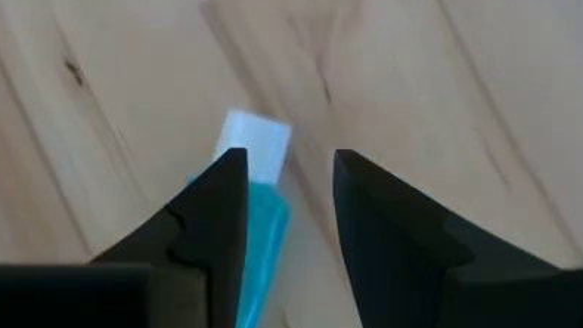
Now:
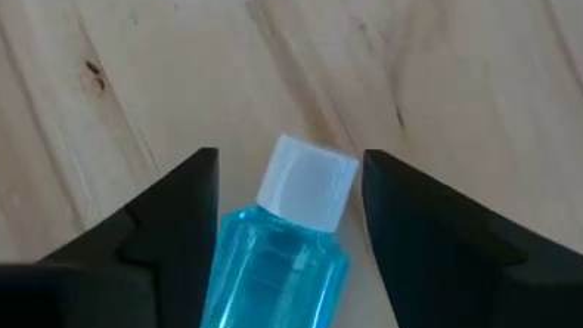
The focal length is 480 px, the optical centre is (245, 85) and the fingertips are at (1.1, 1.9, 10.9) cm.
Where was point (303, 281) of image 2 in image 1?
[255, 232]
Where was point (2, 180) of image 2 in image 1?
out of view
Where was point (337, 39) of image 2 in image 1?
[272, 32]
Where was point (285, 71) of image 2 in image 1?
[233, 61]
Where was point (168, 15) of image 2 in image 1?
[134, 19]
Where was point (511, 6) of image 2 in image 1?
[412, 2]
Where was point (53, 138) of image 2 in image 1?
[39, 129]
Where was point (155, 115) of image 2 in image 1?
[126, 104]
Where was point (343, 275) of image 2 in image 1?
[283, 226]
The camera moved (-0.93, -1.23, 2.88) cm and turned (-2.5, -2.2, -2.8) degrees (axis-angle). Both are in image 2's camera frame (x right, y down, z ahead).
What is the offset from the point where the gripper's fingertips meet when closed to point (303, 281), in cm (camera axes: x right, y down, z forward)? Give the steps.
In image 1: (255, 232)
Lens distortion: small
Without the rotation = (255, 232) rotated by (2.5, 2.2, 2.8) degrees = (267, 210)
Parallax in y = 210 − 281 = -71 px
Pixels from centre = 210 − 85 = 125 px
Depth = (focal length × move down − pixels from centre × move ahead) / parallax = (480 × (-1.23) − 125 × 2.88) / (-71) = (-590.4 − 360) / (-71) = -950.4 / (-71) = 13.4 cm
Right of the camera = (x − centre x) × depth / focal length = (303 − 245) × 13.4 / 480 = 1.6 cm
Down from the camera = (y − centre y) × depth / focal length = (281 − 85) × 13.4 / 480 = 5.5 cm
From the fingertips = (right, down, depth) − fingertips = (1.6, 5.5, 13.4) − (1.1, 1.9, 10.9) = (0.5, 3.6, 2.5) cm
Would closing now pinch that exact spot? no
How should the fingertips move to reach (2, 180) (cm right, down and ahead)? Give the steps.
In image 1: out of view, so can't triangulate
Estimated depth ≈ 15.4 cm
Right of the camera = (x − centre x) × depth / focal length = (2 − 245) × 15.4 / 480 = -7.8 cm
Down from the camera = (y − centre y) × depth / focal length = (180 − 85) × 15.4 / 480 = 3.0 cm
From the fingertips = (right, down, depth) − fingertips = (-7.8, 3.0, 15.4) − (1.1, 1.9, 10.9) = (-8.9, 1.1, 4.5) cm
Would closing now pinch that exact spot? no
